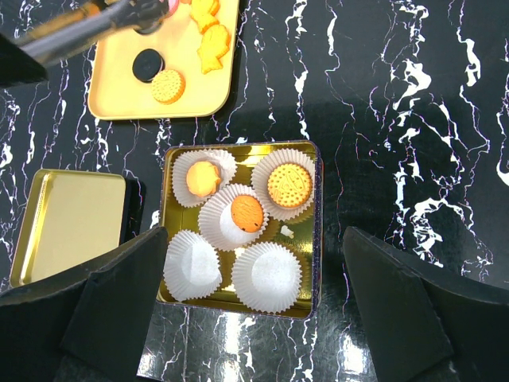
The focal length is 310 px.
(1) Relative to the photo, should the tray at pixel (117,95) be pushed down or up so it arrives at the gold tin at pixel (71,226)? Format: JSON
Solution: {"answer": "down"}
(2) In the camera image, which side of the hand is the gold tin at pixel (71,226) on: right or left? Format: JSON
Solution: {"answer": "left"}
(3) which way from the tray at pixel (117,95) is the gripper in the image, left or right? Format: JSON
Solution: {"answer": "right"}
